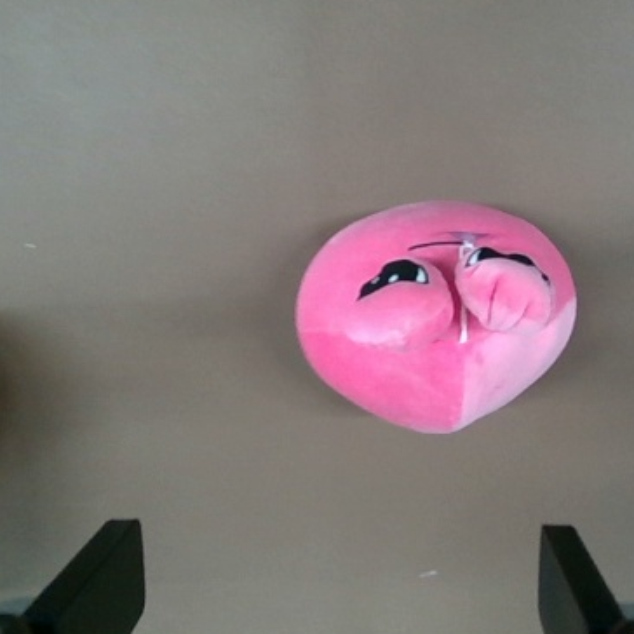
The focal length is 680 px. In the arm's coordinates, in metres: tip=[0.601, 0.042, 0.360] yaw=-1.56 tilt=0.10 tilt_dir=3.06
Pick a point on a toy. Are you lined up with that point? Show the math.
Toy: pixel (436, 307)
Going straight down, the gripper lands at: (371, 333)
Gap right in the image: about 0.033 m
Gap up in the image: about 0.015 m
Image right, in the arm's axes = (cos(yaw), sin(yaw)) = (cos(-1.56), sin(-1.56)) = (0.011, -1.000)
Image up, in the arm's axes = (-sin(yaw), cos(yaw)) = (1.000, 0.011)
Move = gap right * image right + gap up * image up = 0.033 * (0.011, -1.000) + 0.015 * (1.000, 0.011) = (0.015, -0.033) m
Target = tip + move = (0.601, 0.042) + (0.015, -0.033) = (0.616, 0.009) m
Length of the move = sqrt(0.015^2 + (-0.033)^2) = 0.036 m
Lined up (within 0.02 m)? 0.036 >= 0.02, so no
